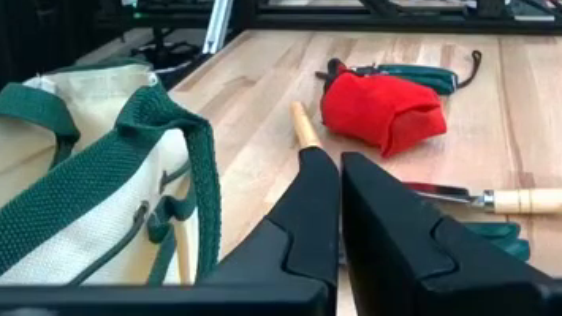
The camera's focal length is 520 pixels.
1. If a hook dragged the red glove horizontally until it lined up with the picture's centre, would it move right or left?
Left
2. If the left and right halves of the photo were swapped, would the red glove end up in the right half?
No
